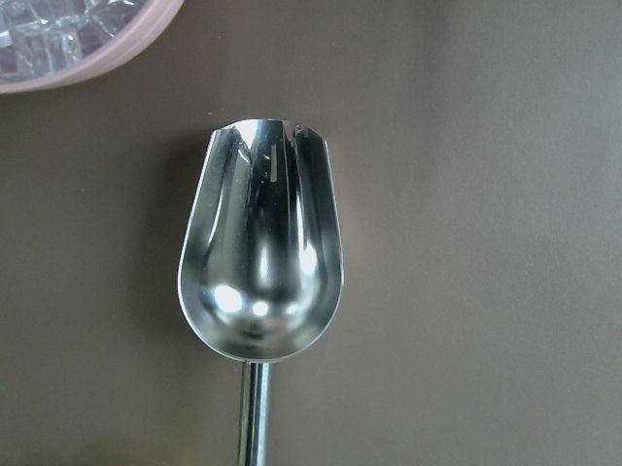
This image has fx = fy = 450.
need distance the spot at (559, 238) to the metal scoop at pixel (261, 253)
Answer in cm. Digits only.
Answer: 20
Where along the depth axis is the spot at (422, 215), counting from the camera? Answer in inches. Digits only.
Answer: 12
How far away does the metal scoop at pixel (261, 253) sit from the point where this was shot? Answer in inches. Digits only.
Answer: 11
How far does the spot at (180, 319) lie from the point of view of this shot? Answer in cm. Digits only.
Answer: 31
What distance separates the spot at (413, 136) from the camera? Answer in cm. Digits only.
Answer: 29
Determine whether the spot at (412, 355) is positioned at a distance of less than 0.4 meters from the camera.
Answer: Yes
